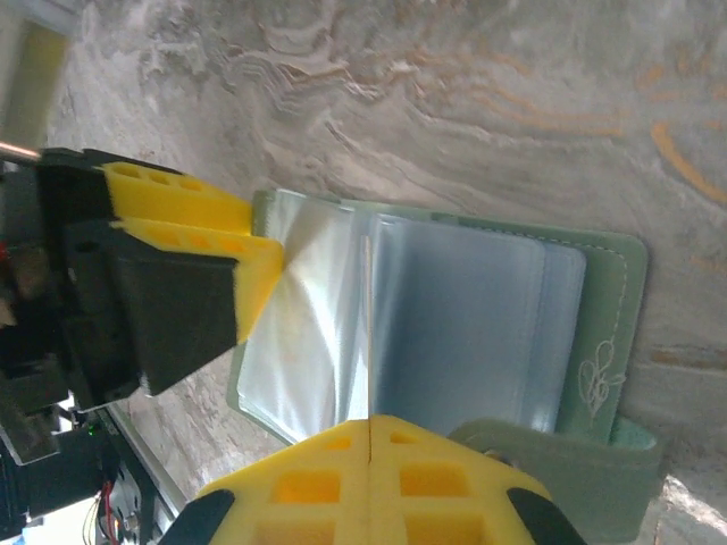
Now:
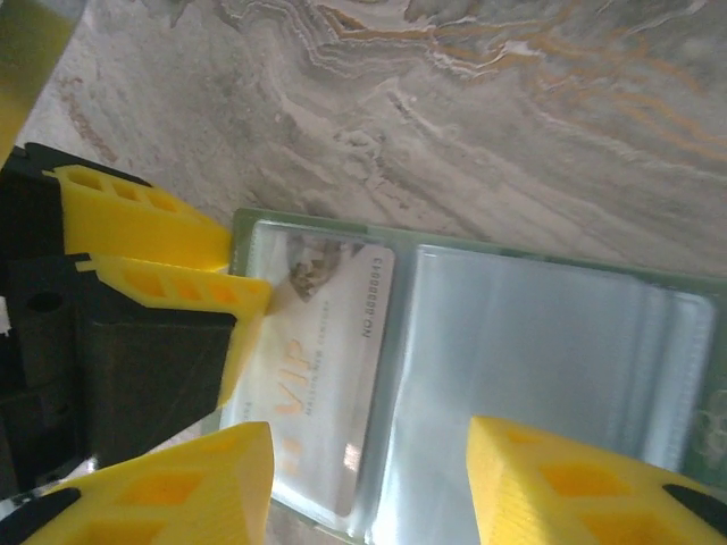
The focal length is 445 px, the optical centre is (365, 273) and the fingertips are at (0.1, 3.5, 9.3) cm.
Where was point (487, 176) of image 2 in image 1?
[393, 175]
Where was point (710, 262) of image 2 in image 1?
[559, 220]
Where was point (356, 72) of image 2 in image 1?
[304, 110]
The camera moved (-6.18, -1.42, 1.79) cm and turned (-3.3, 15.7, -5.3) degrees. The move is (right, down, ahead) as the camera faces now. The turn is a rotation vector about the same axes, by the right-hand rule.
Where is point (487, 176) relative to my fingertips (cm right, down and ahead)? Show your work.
Same point in image 1: (393, 175)
Lens distortion: small
Corrected for the turn = (393, 175) rotated by (3.3, -15.7, 5.3) degrees = (280, 143)
Shift in x = 280 − 487 = -207 px
Pixels from centre = 280 − 365 = -85 px
Depth = (focal length × move right − pixels from centre × move ahead) ÷ shift = (445 × (-6.18) − (-85) × 1.79) ÷ (-207) = (-2750.1 − (-152.15)) ÷ (-207) = -2597.95 ÷ (-207) = 12.6 cm
Right of the camera = (x − centre x) × depth ÷ focal length = (487 − 365) × 12.6 ÷ 445 = 3.5 cm
Down from the camera = (y − centre y) × depth ÷ focal length = (176 − 273) × 12.6 ÷ 445 = -2.7 cm
Offset = (right, down, depth) − fingertips = (3.5, -2.7, 12.6) − (0.1, 3.5, 9.3) = (3.4, -6.2, 3.3) cm
Between the fingers? no
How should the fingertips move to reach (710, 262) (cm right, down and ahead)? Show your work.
Same point in image 1: (559, 220)
Lens distortion: small
Corrected for the turn = (559, 220) rotated by (3.3, -15.7, 5.3) degrees = (432, 210)
Shift in x = 432 − 710 = -278 px
Pixels from centre = 432 − 365 = 67 px
Depth = (focal length × move right − pixels from centre × move ahead) ÷ shift = (445 × (-6.18) − 67 × 1.79) ÷ (-278) = (-2750.1 − 119.93) ÷ (-278) = -2870.03 ÷ (-278) = 10.3 cm
Right of the camera = (x − centre x) × depth ÷ focal length = (710 − 365) × 10.3 ÷ 445 = 8.0 cm
Down from the camera = (y − centre y) × depth ÷ focal length = (262 − 273) × 10.3 ÷ 445 = -0.3 cm
Offset = (right, down, depth) − fingertips = (8.0, -0.3, 10.3) − (0.1, 3.5, 9.3) = (7.9, -3.8, 1.0) cm
Between the fingers? no
